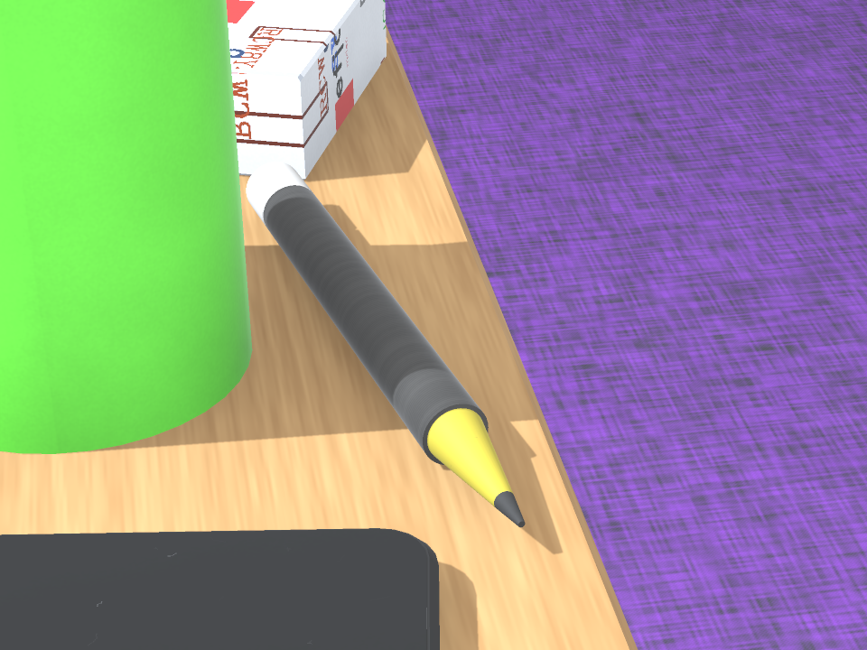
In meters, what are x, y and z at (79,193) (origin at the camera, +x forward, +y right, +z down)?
(0.352, -0.062, -0.023)

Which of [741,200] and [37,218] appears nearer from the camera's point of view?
[37,218]

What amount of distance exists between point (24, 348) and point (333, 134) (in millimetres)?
151

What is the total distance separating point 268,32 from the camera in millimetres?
490

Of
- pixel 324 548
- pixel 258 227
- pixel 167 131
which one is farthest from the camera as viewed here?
pixel 258 227

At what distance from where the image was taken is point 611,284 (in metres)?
2.026

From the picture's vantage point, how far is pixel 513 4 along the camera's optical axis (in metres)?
2.722

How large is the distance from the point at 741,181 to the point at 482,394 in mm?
1874

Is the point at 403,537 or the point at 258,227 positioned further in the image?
the point at 258,227

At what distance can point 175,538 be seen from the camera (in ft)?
1.110

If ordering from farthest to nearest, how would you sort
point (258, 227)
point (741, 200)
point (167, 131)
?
point (741, 200) → point (258, 227) → point (167, 131)

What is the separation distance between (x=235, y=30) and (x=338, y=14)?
0.027 m

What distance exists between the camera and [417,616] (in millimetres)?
319

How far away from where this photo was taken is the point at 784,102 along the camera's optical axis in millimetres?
2417

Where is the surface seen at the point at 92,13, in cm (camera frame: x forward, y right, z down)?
(33.8, -5.8, -5.3)

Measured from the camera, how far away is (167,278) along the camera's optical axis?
1.210 ft

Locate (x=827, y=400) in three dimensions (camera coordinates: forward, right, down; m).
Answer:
(1.827, 0.360, 0.069)

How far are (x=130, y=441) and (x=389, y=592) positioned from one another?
0.078 meters

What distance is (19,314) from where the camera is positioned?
0.362 m

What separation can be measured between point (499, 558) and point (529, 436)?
39 mm

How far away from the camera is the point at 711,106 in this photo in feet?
7.905

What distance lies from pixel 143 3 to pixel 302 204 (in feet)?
0.333

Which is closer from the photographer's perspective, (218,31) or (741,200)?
(218,31)
